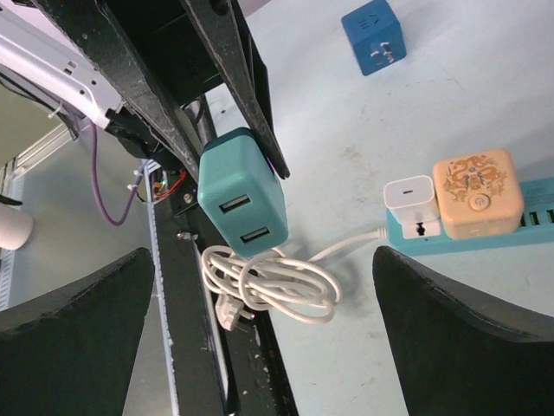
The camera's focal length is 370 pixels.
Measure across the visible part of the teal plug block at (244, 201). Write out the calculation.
Physical size: about 5.4 cm
Edges: (210, 142), (271, 248)
Size in pixels = sqrt((271 - 210)^2 + (248 - 142)^2) = 122 px
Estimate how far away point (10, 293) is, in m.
0.680
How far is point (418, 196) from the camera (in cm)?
32.4
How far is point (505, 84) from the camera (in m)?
0.405
